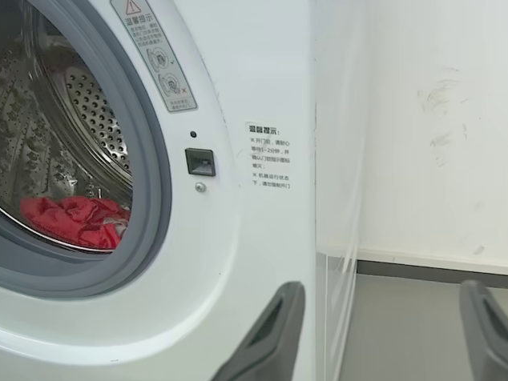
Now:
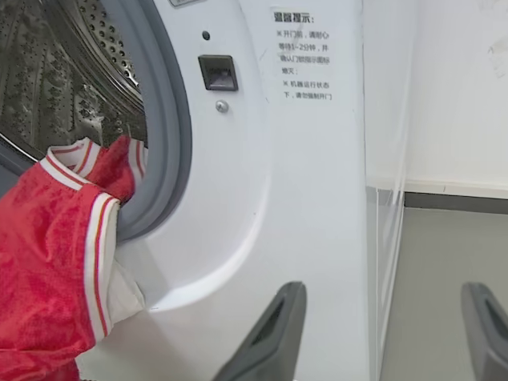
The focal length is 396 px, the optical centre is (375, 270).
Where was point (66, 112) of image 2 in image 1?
[41, 175]
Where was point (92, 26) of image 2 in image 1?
[76, 100]
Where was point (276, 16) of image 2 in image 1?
[251, 128]
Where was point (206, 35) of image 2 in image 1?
[193, 134]
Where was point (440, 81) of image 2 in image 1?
[390, 166]
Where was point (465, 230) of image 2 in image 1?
[413, 296]
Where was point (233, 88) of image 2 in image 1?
[211, 174]
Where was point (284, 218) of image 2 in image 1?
[246, 279]
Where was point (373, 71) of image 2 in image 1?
[325, 167]
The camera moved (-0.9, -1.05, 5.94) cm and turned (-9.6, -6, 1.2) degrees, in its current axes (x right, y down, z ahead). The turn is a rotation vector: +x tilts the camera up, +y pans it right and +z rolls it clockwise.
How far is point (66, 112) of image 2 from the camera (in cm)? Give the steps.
Same point in image 1: (41, 175)
Lens distortion: too large to triangulate
Estimated depth ≈ 59.6 cm
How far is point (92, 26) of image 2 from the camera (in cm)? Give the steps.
Same point in image 1: (76, 100)
Lens distortion: too large to triangulate
Estimated depth ≈ 63.2 cm
